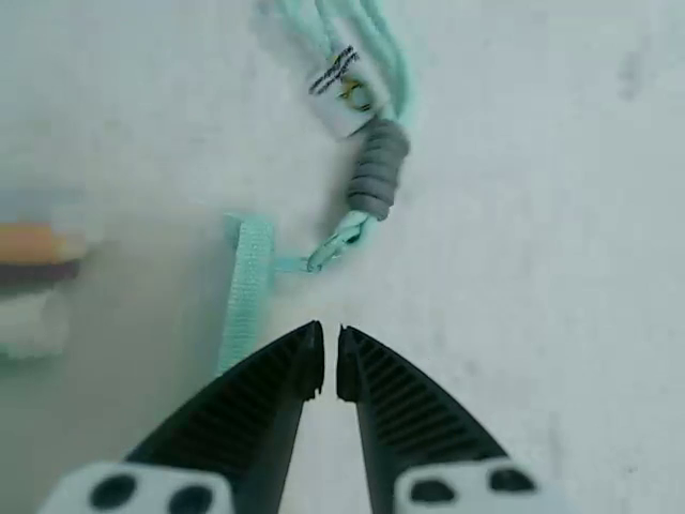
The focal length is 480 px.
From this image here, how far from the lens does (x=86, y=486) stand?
0.072 metres

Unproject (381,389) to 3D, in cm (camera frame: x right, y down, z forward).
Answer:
(0.6, 3.0, 10.9)

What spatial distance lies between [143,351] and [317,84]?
131 mm

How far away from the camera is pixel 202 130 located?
20.2 cm

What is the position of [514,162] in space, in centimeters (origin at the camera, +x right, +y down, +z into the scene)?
(7.1, -4.2, 21.4)

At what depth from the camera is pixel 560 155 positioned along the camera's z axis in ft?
0.711

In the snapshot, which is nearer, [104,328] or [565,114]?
[104,328]

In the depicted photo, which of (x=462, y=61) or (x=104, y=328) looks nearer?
(x=104, y=328)

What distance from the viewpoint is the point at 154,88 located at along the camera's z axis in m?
0.203

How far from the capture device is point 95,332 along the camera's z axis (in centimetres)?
17.7

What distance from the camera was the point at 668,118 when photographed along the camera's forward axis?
0.228m

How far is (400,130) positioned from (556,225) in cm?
7.9

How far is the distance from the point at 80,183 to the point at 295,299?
9.6 centimetres

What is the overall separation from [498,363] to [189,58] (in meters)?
0.181

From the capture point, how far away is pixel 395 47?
0.218 metres

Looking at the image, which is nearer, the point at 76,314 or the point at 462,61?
the point at 76,314

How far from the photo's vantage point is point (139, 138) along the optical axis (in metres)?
0.198
